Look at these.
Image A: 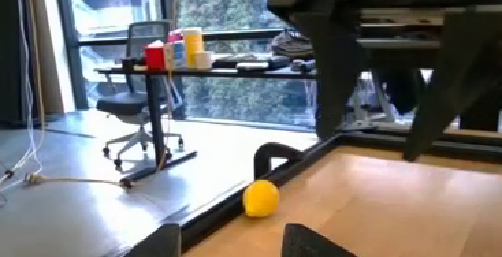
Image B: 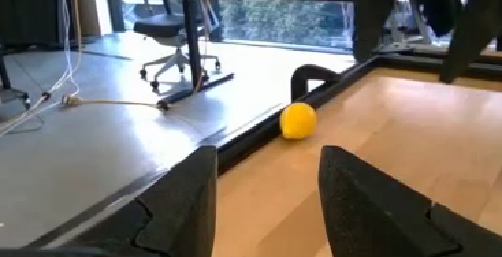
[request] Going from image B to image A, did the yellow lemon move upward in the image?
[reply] no
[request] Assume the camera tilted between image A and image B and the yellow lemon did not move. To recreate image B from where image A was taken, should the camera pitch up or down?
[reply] down
